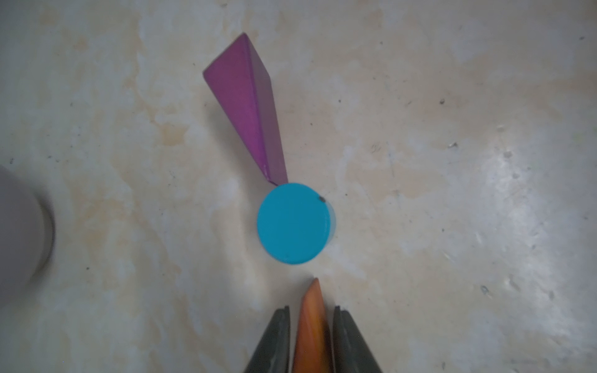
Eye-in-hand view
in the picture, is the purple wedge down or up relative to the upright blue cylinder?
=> Up
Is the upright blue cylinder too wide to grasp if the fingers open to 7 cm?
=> No
